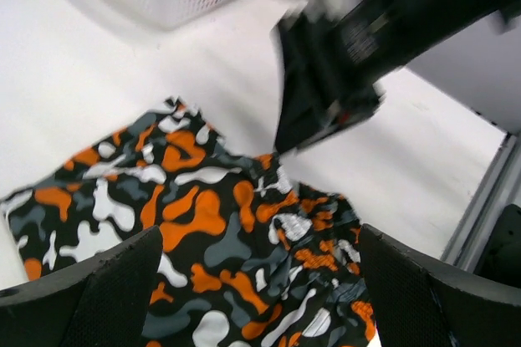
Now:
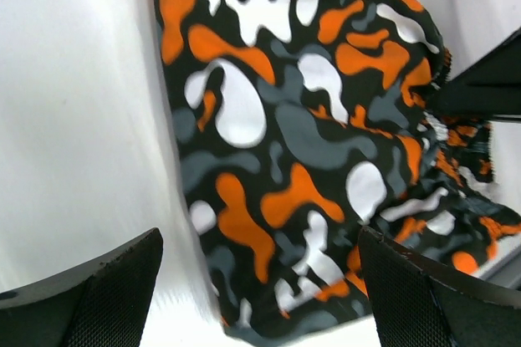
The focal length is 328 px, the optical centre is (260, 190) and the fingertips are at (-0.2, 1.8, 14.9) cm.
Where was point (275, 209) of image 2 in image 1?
out of view
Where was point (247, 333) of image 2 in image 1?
out of view
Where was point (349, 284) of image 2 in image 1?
out of view
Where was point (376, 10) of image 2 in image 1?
[176, 183]
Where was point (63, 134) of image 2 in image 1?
out of view
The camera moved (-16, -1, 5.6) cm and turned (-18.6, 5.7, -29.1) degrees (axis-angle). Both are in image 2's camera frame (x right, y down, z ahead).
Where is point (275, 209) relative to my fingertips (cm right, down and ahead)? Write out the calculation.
Same point in image 1: out of view, so can't triangulate
Depth by eye: about 19.0 cm
Right of the camera = (x - centre x) * depth / focal length = (275 - 260) * 19.0 / 328 = 0.9 cm
Down from the camera = (y - centre y) * depth / focal length = (209 - 190) * 19.0 / 328 = 1.1 cm
Offset = (right, down, depth) - fingertips = (0.9, 1.1, 19.0) - (-0.2, 1.8, 14.9) = (1.1, -0.7, 4.1) cm
Between the fingers? no
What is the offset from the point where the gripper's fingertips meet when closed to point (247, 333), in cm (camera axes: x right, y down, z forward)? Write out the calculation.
Same point in image 1: out of view, so can't triangulate
Depth by eye: about 18.2 cm
Right of the camera = (x - centre x) * depth / focal length = (247 - 260) * 18.2 / 328 = -0.7 cm
Down from the camera = (y - centre y) * depth / focal length = (333 - 190) * 18.2 / 328 = 7.9 cm
Offset = (right, down, depth) - fingertips = (-0.7, 7.9, 18.2) - (-0.2, 1.8, 14.9) = (-0.5, 6.1, 3.3) cm
Between the fingers? no
